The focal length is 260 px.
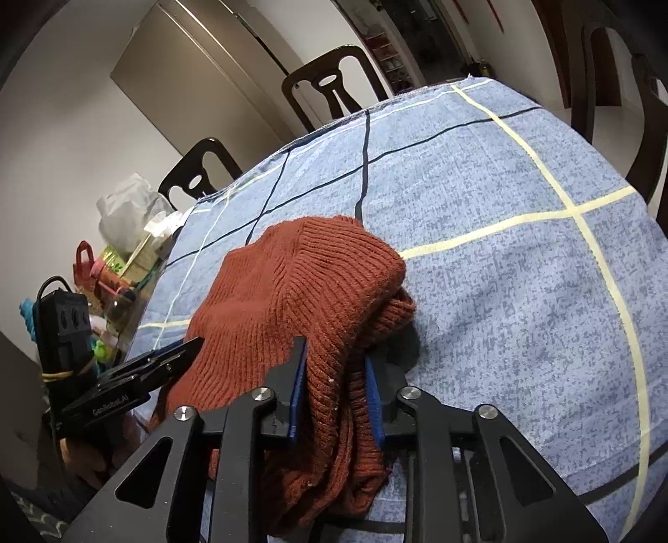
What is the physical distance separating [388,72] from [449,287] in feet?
10.466

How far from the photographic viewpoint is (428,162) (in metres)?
0.204

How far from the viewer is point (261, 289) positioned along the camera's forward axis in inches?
7.11

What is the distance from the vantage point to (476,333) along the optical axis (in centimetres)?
10.9

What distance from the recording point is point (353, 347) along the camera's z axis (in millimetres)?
102

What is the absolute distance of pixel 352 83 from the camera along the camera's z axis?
0.893 metres

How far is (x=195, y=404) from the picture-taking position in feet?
0.458

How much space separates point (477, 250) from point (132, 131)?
1548 mm

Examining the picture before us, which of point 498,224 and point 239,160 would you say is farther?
point 239,160

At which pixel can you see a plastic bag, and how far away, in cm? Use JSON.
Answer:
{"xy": [129, 208], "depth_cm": 74.2}

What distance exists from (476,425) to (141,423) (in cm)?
34.5

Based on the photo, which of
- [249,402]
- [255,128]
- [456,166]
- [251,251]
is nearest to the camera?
[249,402]

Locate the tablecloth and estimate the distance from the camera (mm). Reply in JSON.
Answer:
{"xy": [501, 250], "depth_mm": 122}

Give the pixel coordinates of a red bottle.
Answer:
[84, 267]

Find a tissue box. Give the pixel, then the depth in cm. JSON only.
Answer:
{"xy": [141, 250], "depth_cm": 61.7}

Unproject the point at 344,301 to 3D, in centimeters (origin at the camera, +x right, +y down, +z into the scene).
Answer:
(0.5, 0.8, 10.7)

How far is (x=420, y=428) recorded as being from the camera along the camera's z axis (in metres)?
0.061

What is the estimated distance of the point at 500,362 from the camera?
93 mm

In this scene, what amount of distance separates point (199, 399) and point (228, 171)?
0.886 meters

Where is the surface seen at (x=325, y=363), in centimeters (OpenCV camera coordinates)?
(-0.2, 3.2, 9.6)
